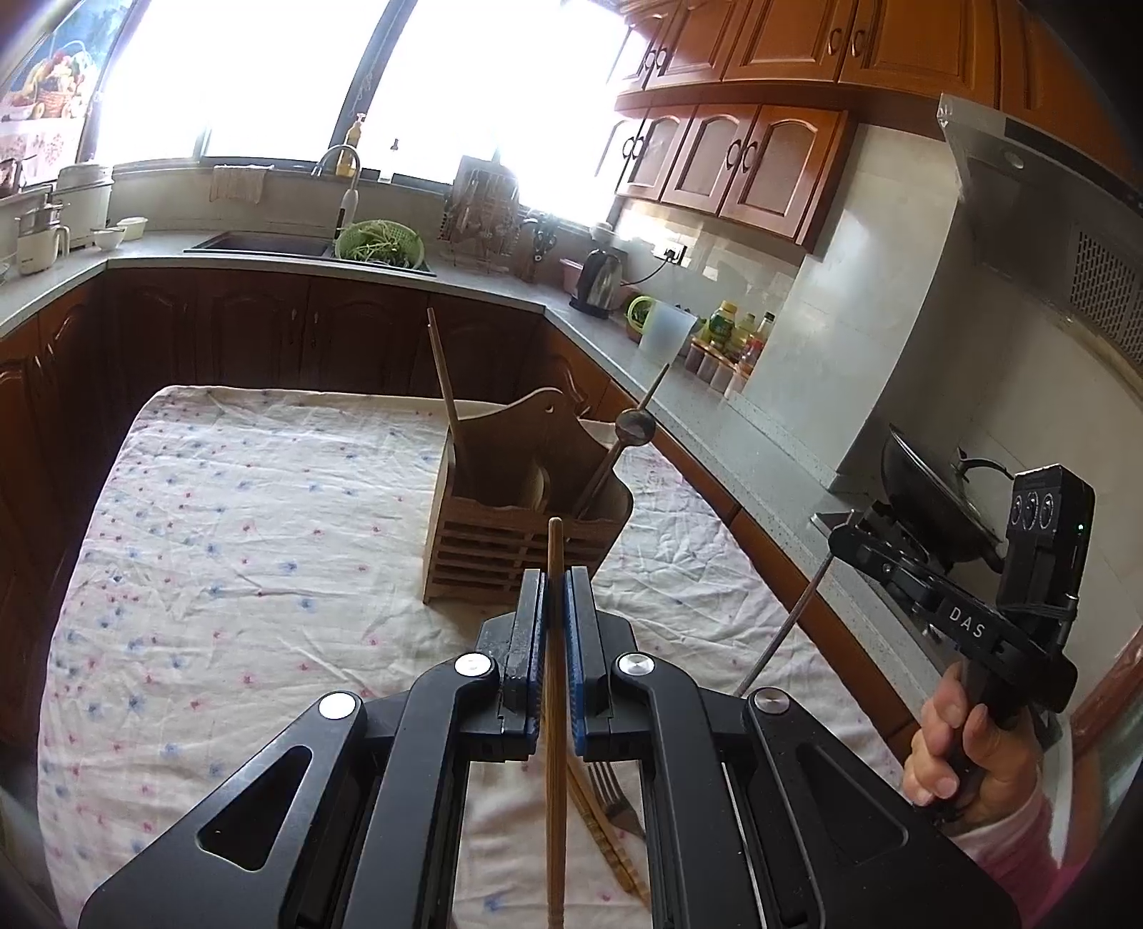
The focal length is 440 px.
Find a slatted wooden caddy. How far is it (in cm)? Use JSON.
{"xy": [482, 543], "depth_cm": 33.1}
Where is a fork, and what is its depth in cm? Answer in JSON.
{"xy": [621, 814], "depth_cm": 24.3}
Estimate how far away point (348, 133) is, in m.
1.160
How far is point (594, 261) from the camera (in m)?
1.347
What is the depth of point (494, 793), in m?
0.236
